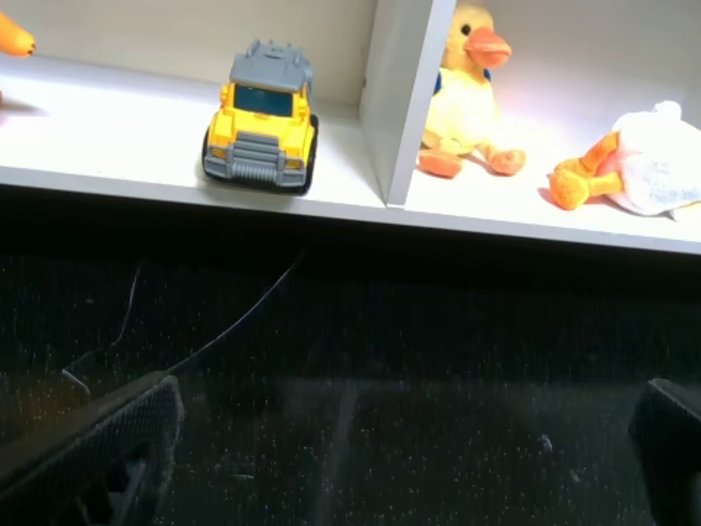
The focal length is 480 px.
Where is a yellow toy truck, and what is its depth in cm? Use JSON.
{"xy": [260, 139], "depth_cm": 25.2}
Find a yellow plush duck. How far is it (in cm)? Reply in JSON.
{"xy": [465, 110], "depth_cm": 35.7}
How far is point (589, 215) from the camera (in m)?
0.35
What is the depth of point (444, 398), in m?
0.30
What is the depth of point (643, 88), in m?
0.44
